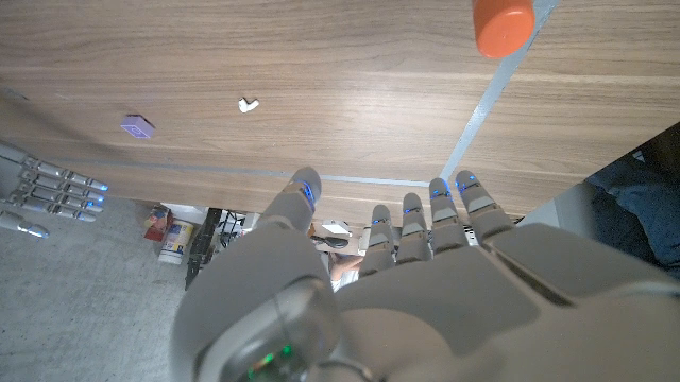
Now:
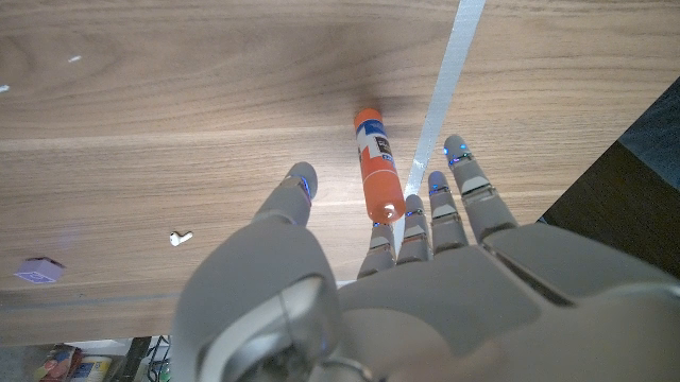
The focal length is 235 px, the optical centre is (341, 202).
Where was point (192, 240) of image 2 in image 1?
[258, 110]
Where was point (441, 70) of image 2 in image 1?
out of view
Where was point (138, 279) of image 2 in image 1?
[212, 149]
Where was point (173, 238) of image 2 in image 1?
[242, 104]
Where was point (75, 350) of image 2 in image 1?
[169, 213]
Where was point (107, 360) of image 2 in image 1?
[190, 225]
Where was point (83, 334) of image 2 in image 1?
[173, 197]
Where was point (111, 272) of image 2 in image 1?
[190, 138]
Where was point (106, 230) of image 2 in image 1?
[185, 89]
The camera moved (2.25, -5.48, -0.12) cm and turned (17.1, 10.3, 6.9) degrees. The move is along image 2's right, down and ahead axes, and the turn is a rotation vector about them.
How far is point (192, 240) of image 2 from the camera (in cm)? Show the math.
Match in image 1: (258, 110)
Lens distortion: small, but non-square pixels can throw off triangulation
Depth by eye ≈ 35.3 cm
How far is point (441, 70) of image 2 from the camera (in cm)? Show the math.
Match in image 1: out of view, so can't triangulate
Depth by eye ≈ 19.8 cm
